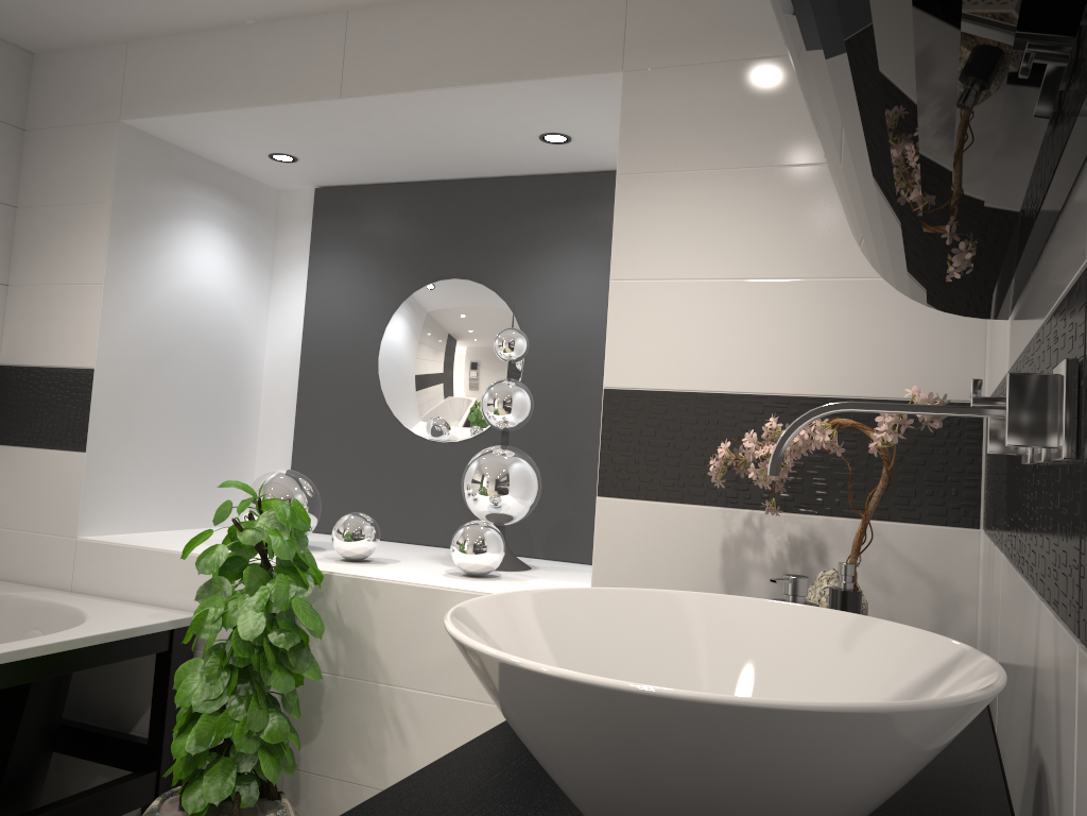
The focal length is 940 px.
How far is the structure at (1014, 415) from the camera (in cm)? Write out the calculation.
Endpoints: (782, 432), (1078, 416)
Real span ≈ 29.4 cm
Span in the image = √((1078 - 782)² + (432 - 416)²) = 296 px
Depth = focal length · real span / span in the image = 940 · 29.4 / 296 = 93.4 cm
